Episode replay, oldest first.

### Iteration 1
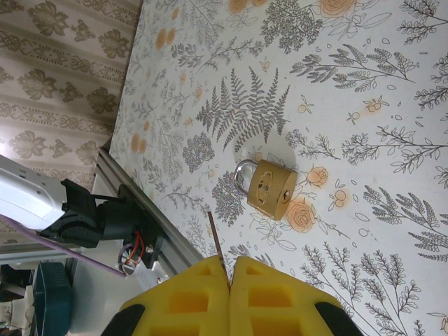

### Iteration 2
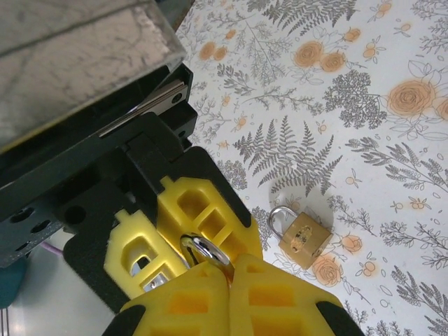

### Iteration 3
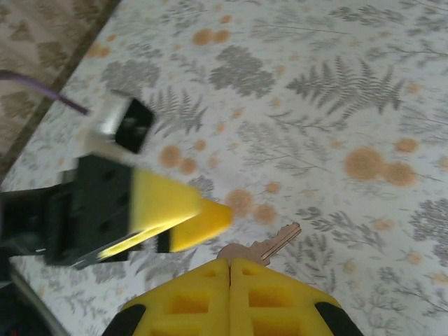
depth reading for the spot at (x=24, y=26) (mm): 581
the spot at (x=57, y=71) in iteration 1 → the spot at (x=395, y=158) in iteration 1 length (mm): 694
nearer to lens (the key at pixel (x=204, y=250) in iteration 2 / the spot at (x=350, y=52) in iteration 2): key at pixel (x=204, y=250) in iteration 2
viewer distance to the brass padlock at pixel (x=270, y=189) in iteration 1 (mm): 251
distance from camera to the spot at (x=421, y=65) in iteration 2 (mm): 283
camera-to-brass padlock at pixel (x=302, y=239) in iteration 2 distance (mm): 288
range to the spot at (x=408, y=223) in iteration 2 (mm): 251
